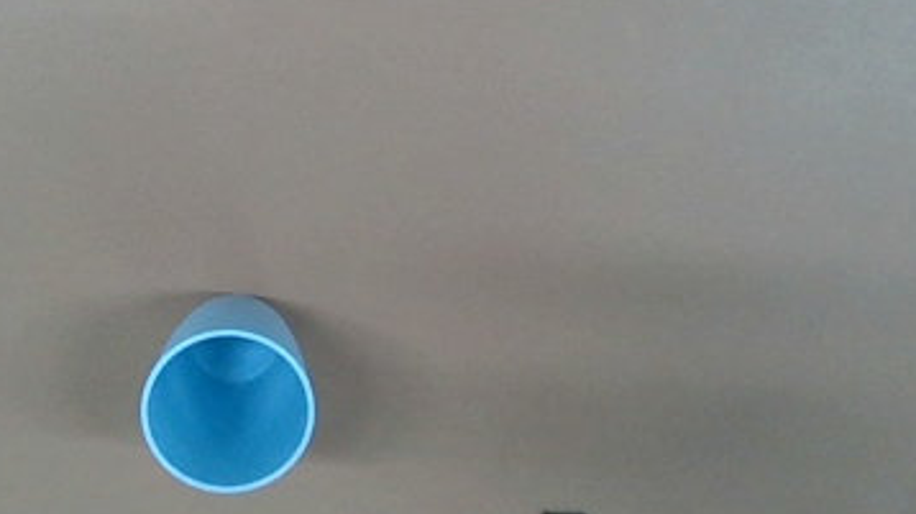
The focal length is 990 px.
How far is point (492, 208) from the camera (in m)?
0.542
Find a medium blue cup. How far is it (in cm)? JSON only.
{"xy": [226, 412], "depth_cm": 51.7}
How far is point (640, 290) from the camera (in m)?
0.551
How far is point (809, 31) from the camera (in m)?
0.529
